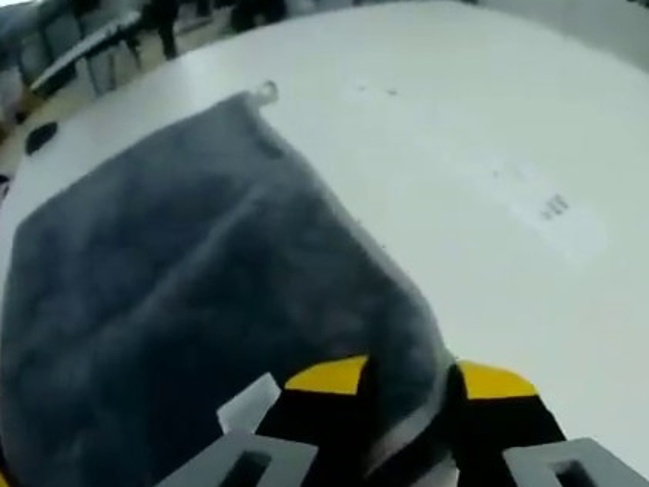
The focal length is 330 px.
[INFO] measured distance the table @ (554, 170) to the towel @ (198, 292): 26.0cm
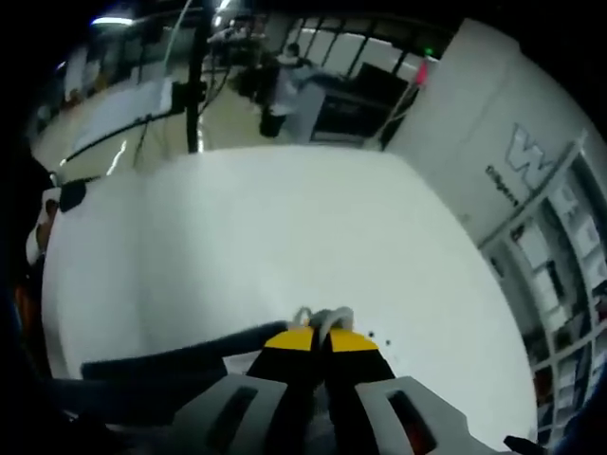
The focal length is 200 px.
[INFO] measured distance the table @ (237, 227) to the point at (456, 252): 57.2cm
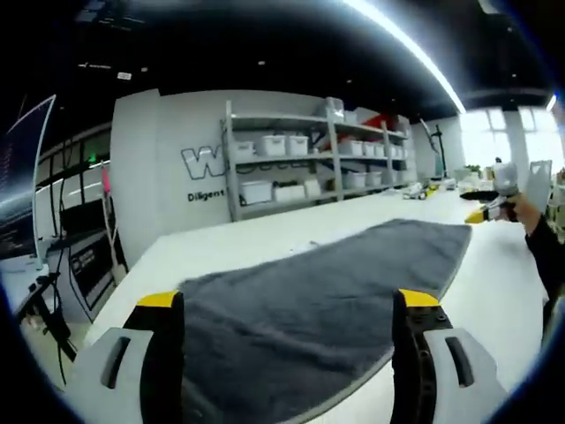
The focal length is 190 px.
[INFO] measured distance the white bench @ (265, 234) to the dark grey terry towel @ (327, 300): 46.0cm
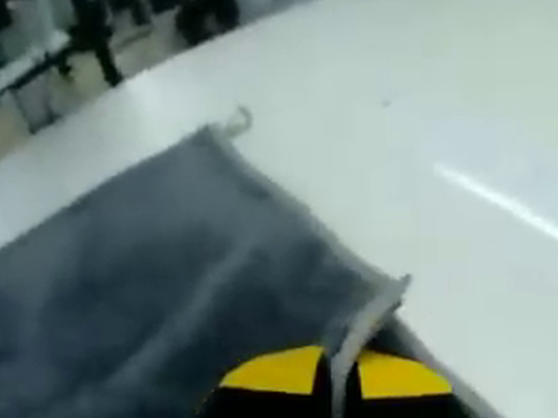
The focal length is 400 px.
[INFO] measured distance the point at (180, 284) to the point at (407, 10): 53.8cm
